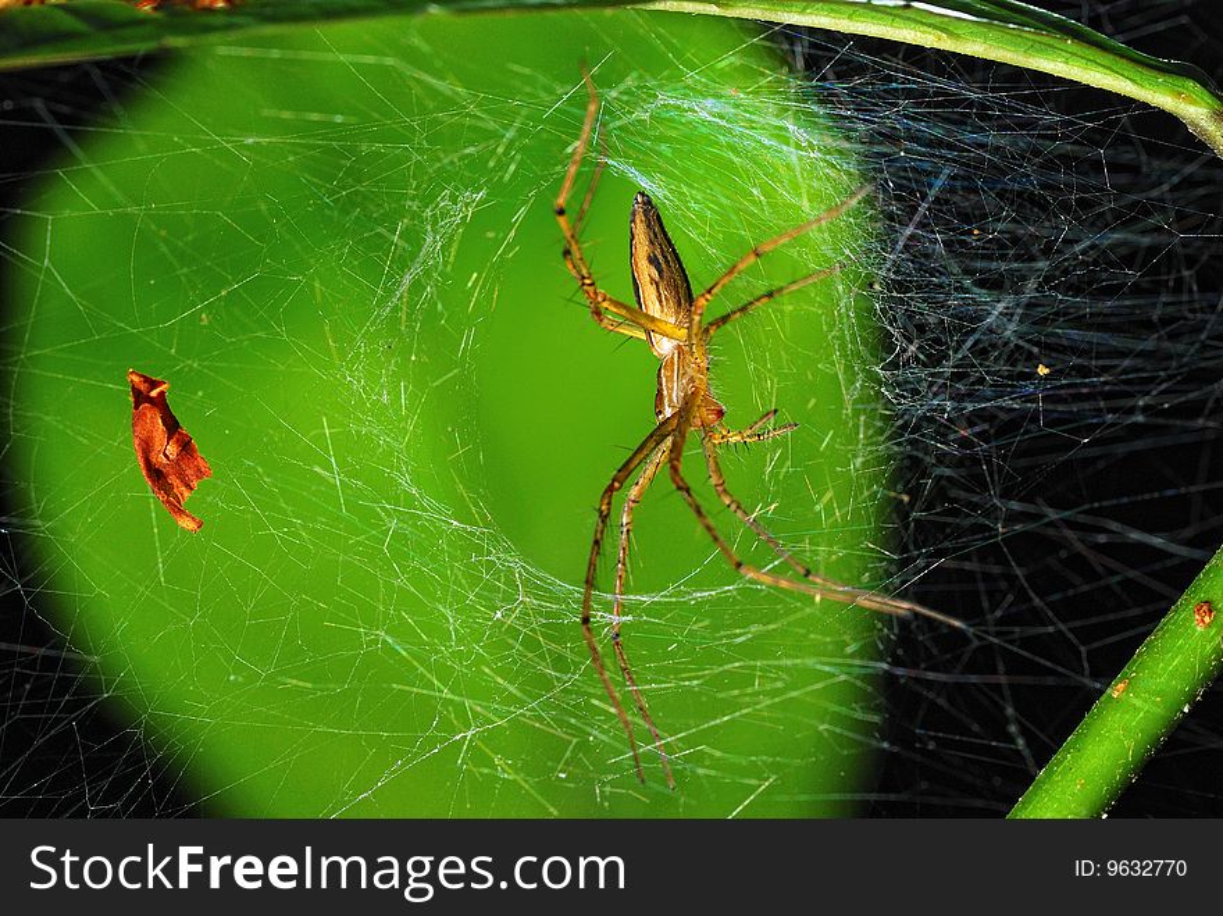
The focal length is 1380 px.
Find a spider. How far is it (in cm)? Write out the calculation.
Location: (684, 410)
Opposite edges: (584, 71), (673, 783)
Span in pixels = √((673 − 584)² + (783 − 71)²) = 718 px
Actual span ≈ 4.0 cm
Depth = focal length × actual span ÷ span in pixels = 1380 × 4.0 ÷ 718 = 7.7 cm
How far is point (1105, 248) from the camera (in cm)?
8.9
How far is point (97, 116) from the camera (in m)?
0.071
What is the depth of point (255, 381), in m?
0.072
